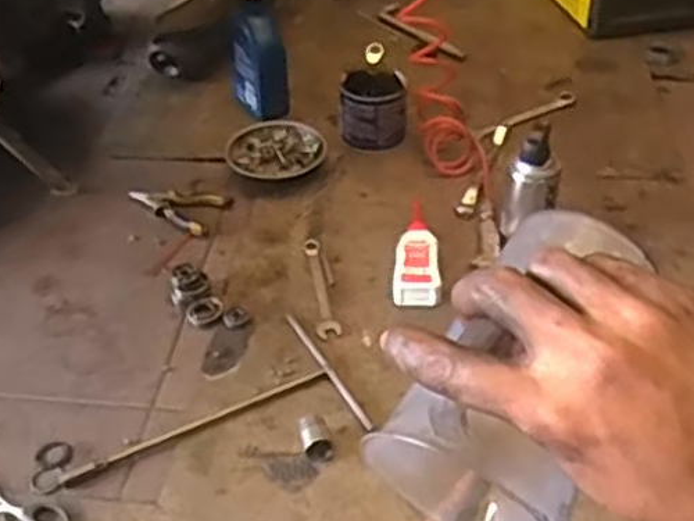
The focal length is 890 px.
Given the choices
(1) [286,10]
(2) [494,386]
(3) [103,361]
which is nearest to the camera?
(2) [494,386]

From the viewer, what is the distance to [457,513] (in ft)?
1.393

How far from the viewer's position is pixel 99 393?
40.34 inches

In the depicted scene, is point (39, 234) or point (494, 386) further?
point (39, 234)

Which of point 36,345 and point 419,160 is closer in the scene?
point 36,345

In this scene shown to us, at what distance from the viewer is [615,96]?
1.634 m

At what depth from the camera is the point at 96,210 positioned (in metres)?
1.312

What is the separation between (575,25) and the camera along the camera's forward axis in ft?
6.264

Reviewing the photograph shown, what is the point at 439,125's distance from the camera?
54.86 inches

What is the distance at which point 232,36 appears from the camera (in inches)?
60.06

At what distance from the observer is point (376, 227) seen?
1272 mm

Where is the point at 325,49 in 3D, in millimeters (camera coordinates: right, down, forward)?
(-43, -424, 1778)

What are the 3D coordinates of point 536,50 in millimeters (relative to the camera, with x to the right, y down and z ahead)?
(381, -422, 1790)

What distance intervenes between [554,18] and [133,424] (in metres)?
1.385

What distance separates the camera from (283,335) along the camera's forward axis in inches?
43.03

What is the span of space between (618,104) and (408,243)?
63.4 centimetres

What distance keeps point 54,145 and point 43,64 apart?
0.351 metres

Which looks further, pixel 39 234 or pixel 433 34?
pixel 433 34

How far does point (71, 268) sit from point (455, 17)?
4.029 feet

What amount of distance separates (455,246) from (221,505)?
0.493 metres

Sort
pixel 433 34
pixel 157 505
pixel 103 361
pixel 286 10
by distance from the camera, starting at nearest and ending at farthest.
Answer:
pixel 157 505 < pixel 103 361 < pixel 433 34 < pixel 286 10

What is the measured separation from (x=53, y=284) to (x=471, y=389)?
0.972m

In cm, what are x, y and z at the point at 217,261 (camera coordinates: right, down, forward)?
(-17.8, 0.2, 121.4)
